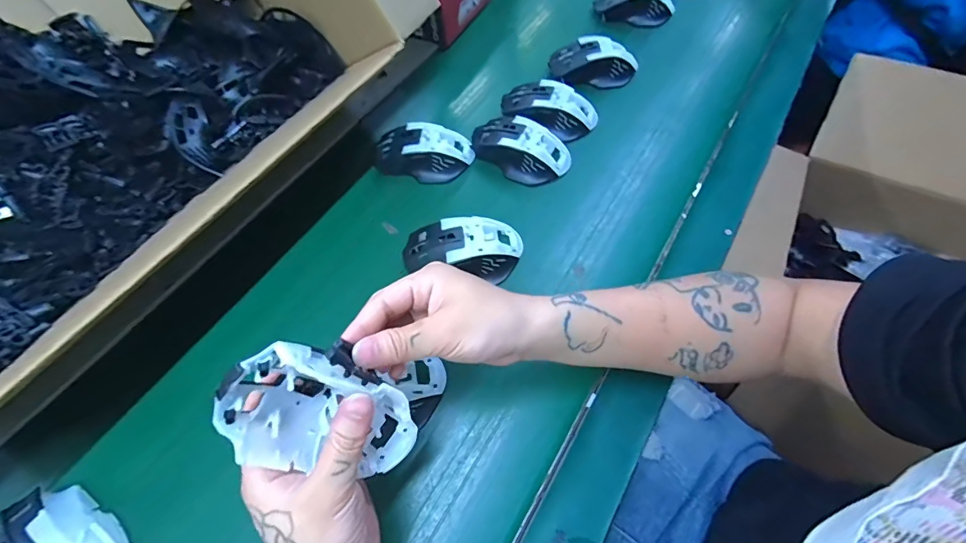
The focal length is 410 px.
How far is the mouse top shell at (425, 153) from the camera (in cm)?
47.8
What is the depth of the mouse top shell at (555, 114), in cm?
49.9
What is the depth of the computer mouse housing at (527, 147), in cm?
47.0
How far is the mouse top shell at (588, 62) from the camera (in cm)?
54.3
